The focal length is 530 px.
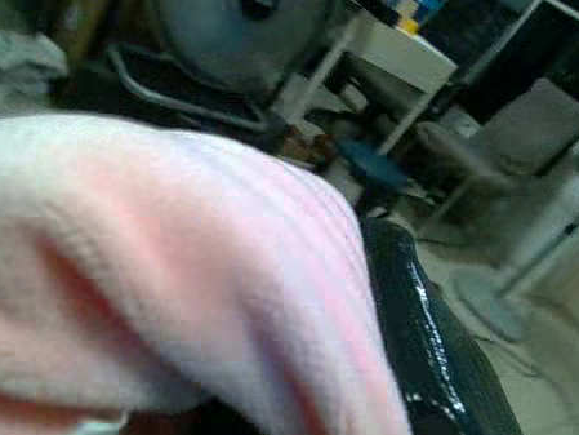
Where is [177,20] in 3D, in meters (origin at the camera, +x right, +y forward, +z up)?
(-0.226, 1.037, 0.397)

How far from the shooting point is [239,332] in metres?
0.055

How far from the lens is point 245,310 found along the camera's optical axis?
5.5 cm

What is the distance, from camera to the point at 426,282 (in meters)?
0.070

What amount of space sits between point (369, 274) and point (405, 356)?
13mm

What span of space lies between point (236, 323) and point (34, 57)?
143.9 cm

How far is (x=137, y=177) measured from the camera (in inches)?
2.28

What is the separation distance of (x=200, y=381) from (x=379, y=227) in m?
0.037

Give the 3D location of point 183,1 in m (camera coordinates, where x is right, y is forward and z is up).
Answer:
(-0.210, 1.023, 0.428)

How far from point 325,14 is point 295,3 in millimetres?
89

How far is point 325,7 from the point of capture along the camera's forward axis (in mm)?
1172

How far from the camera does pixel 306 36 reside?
1.186m

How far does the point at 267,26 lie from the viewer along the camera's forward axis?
1120 millimetres

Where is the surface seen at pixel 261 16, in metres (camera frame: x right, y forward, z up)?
(-0.061, 1.100, 0.429)

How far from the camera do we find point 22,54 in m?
1.267

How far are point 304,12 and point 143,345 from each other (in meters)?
1.191

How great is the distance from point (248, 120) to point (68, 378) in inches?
47.25

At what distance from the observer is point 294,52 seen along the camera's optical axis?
119.6 centimetres
